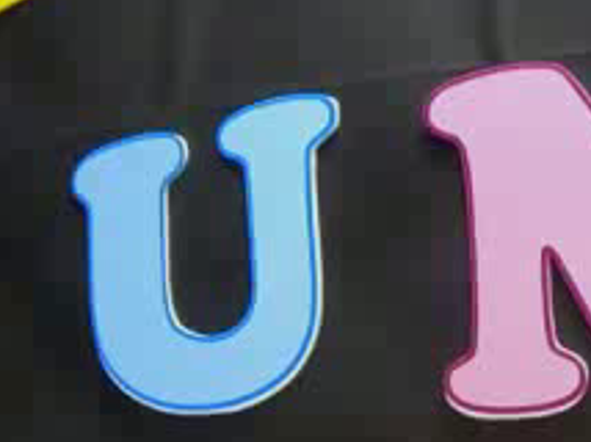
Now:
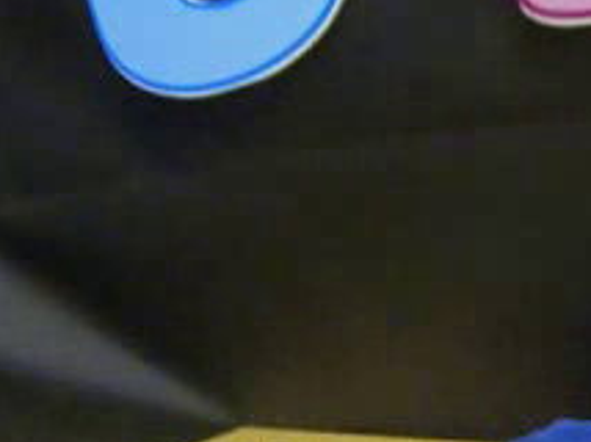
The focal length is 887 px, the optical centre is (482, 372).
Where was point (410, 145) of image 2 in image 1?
out of view
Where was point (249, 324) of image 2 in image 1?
out of view
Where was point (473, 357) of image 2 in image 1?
out of view
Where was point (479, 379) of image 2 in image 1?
out of view
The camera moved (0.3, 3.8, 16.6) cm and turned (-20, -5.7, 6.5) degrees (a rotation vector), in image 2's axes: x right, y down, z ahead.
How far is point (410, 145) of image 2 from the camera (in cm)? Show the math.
Same point in image 1: out of view, so can't triangulate
Estimated depth ≈ 65.8 cm
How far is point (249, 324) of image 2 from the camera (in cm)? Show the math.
Same point in image 1: out of view, so can't triangulate
Estimated depth ≈ 81.2 cm
